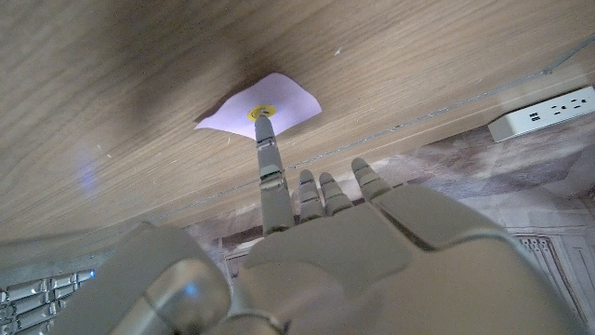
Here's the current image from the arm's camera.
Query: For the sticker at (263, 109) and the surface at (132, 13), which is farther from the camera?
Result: I'd go with the sticker at (263, 109).
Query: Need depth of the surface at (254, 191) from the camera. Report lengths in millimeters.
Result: 493 millimeters.
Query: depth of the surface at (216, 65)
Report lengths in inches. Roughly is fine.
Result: Looks like 4 inches.
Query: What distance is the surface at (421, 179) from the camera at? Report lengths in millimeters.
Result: Approximately 532 millimeters.
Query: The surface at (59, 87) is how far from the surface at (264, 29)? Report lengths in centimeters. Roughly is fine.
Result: Straight line: 10 centimeters.
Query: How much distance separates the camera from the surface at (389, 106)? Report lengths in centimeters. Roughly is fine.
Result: The depth is 23 centimeters.
